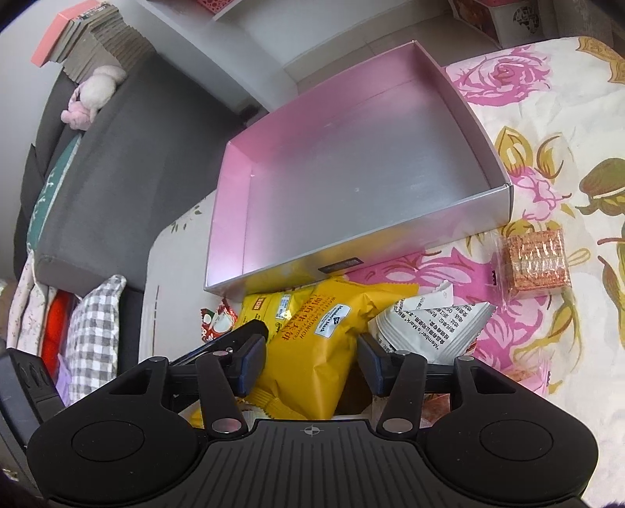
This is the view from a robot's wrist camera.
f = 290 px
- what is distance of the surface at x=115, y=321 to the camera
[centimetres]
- roughly 41.1cm
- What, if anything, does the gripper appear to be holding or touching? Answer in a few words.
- Yellow snack packet
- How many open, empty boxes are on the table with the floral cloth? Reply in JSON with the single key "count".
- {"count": 1}
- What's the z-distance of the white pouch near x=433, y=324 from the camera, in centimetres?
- roughly 11.2cm
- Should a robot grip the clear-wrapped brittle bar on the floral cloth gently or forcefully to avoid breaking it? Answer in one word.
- Gently
